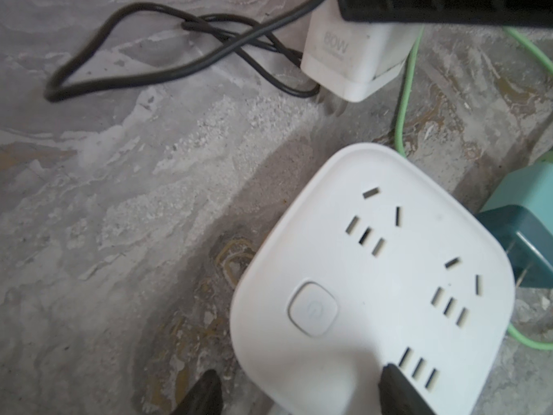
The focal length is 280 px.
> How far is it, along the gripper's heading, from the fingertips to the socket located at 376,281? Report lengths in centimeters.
1.8 cm.
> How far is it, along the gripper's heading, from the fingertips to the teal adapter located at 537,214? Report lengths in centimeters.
5.1 cm.
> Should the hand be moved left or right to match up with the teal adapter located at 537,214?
Right.
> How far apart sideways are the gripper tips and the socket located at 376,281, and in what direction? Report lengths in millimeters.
Right by 28 mm.
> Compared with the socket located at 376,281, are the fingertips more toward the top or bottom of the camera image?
Bottom.
